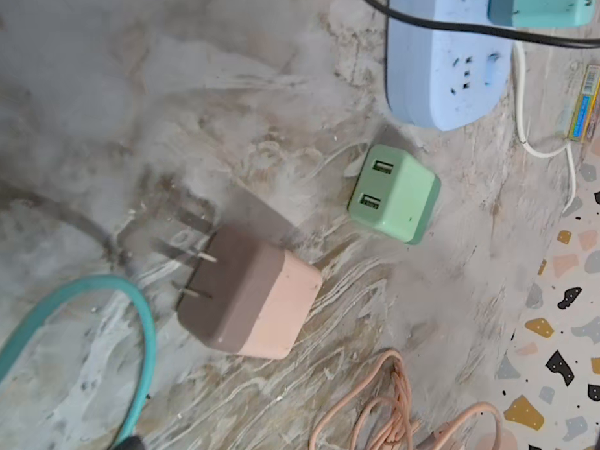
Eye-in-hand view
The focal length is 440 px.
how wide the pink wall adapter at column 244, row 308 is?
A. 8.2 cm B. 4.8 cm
B. 4.8 cm
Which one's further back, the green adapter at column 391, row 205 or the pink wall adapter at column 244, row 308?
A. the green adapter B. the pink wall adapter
A. the green adapter
